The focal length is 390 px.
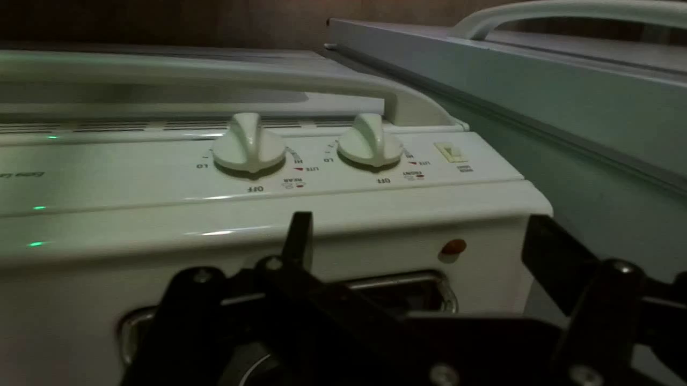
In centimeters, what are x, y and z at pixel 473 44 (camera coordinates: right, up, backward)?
(13.9, 16.4, -42.9)

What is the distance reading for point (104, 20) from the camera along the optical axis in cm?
86.1

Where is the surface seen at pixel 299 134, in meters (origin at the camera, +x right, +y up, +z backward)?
(-0.039, 0.050, -0.325)

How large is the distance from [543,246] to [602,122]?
0.590 ft

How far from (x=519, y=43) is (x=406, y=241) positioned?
30.9 cm

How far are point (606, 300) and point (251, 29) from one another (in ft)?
3.268

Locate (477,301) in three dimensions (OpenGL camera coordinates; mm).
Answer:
(102, -82, -303)

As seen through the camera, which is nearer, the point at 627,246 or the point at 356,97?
the point at 627,246

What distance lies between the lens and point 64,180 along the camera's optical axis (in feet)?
0.789

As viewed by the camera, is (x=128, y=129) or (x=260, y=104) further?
(x=260, y=104)

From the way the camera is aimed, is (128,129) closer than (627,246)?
No

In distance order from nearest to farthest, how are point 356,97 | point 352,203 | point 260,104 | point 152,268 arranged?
point 152,268 → point 352,203 → point 260,104 → point 356,97

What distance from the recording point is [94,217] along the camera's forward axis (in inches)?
8.57

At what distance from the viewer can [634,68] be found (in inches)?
11.19

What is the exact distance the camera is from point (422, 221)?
25.5 centimetres

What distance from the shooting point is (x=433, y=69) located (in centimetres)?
49.2

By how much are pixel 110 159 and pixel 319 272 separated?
159 millimetres

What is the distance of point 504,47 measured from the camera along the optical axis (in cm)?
39.9

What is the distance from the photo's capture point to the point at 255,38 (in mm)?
960

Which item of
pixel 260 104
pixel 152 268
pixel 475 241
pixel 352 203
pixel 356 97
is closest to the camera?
pixel 152 268

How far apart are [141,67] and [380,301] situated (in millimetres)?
251

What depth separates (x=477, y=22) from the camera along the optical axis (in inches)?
18.35

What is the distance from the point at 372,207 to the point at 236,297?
6.02 inches
